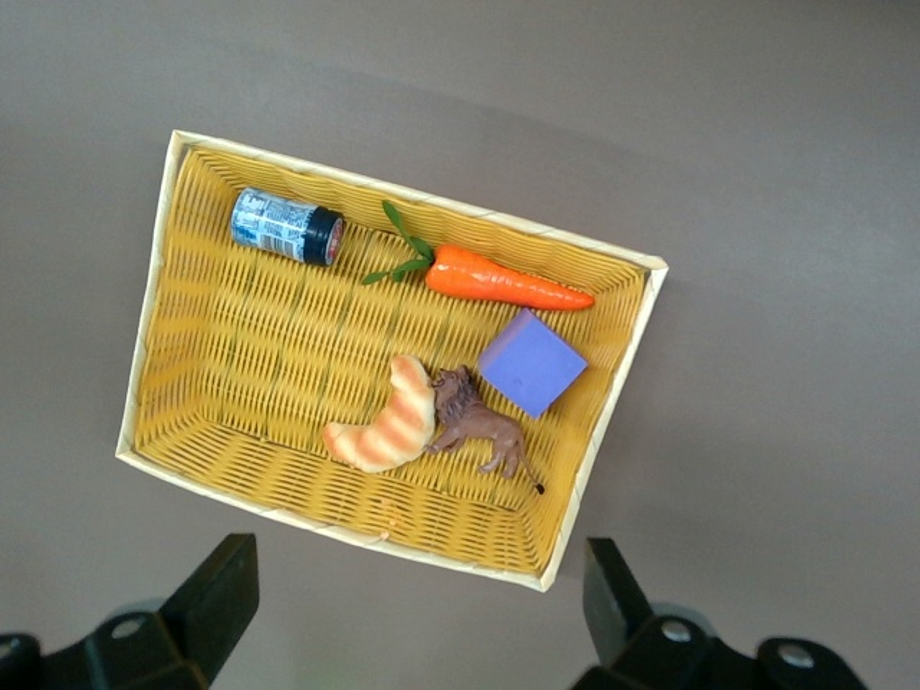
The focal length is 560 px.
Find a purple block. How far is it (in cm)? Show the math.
Pixel: (528, 362)
Endpoints: (505, 392), (557, 333)
Span in pixels = sqrt((557 - 505)^2 + (392 - 333)^2) = 79 px
Physical span: about 6.2 cm
Distance from the camera = focal length * physical span / span in pixels = 560 * 6.2 / 79 = 43.9 cm
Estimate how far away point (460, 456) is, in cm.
51.5
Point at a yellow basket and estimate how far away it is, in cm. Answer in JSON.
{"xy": [260, 348], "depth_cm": 50.8}
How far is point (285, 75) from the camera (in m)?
0.47
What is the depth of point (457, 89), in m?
0.47
